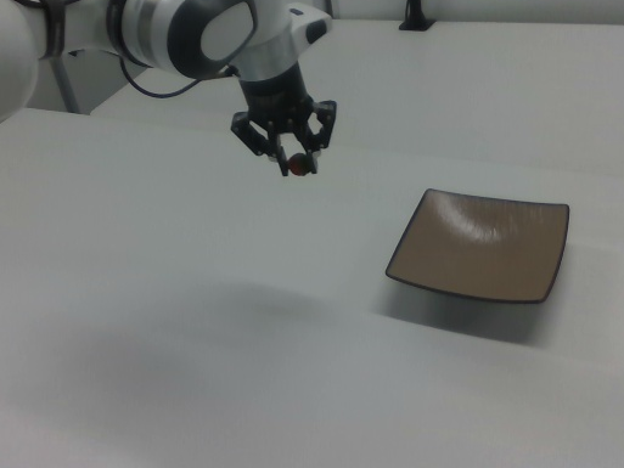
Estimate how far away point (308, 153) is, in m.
0.947
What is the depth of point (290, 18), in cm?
81.9
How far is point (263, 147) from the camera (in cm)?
95.5
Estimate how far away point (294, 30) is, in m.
0.824
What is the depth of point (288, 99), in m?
0.864
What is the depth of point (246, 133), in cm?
93.5
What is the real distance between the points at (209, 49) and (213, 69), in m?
0.030
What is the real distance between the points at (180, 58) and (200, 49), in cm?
2.2
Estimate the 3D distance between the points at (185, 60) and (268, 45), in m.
0.118
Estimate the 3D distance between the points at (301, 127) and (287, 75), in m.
0.087
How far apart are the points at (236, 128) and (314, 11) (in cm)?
17.6
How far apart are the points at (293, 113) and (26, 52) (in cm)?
38.9
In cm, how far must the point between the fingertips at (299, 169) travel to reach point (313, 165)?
2.8
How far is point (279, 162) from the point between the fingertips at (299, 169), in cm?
3.5
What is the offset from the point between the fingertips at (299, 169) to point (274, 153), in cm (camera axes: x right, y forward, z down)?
-3.4, -3.1, -2.0
